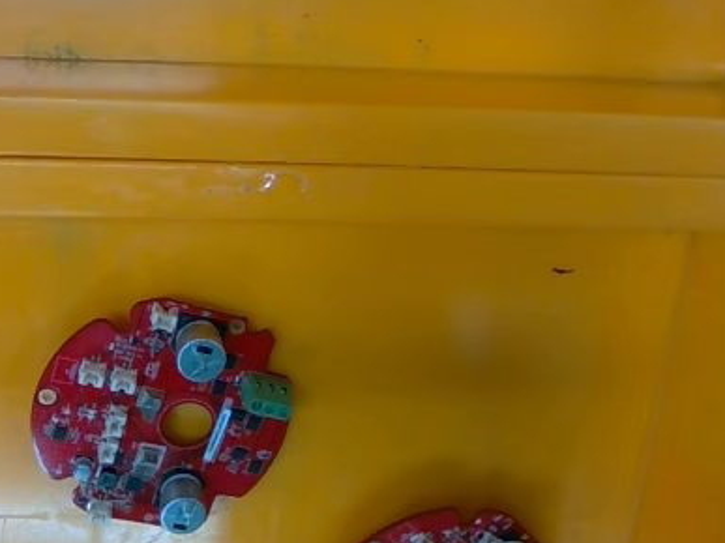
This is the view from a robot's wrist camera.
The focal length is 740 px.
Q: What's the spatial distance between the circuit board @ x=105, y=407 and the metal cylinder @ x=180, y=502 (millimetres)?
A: 44 millimetres
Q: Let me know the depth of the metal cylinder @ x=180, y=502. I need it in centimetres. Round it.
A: About 26 centimetres from the camera.
